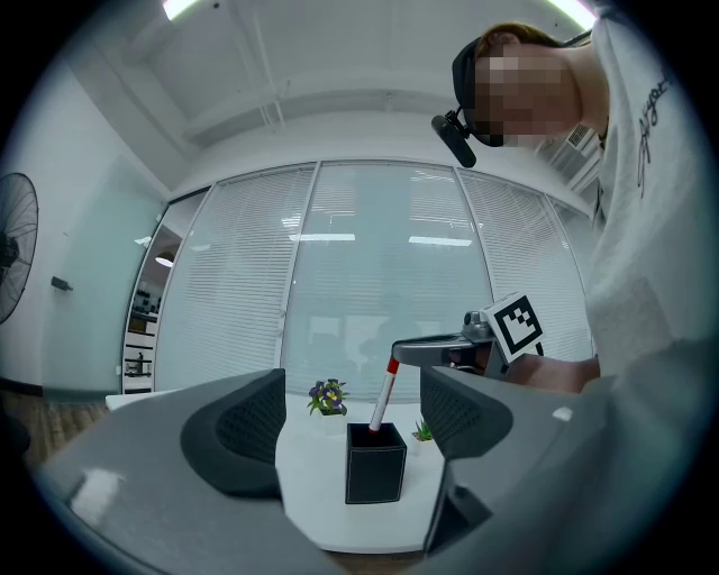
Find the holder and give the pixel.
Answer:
(374, 463)

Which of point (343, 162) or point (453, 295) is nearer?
point (453, 295)

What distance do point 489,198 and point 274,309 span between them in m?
1.63

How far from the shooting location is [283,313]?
2.576 feet

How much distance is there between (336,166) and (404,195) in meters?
0.59

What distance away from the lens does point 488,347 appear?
168mm

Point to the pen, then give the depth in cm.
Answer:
[384, 396], 22.3 cm

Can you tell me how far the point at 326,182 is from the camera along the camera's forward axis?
3.543 feet

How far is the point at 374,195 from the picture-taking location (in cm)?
101.6

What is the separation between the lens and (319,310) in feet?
2.62

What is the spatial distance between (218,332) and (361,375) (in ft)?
2.69

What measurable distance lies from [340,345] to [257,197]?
122.6 centimetres

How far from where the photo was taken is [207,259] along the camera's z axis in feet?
3.05

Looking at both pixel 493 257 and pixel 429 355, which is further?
pixel 493 257

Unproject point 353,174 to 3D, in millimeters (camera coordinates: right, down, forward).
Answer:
(-50, -809, 1095)

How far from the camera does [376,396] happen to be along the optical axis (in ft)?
2.21

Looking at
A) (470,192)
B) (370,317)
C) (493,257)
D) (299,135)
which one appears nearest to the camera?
(370,317)

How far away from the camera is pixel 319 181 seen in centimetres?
108.9

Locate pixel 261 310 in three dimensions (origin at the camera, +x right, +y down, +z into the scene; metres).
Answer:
(-0.518, 0.128, 0.808)
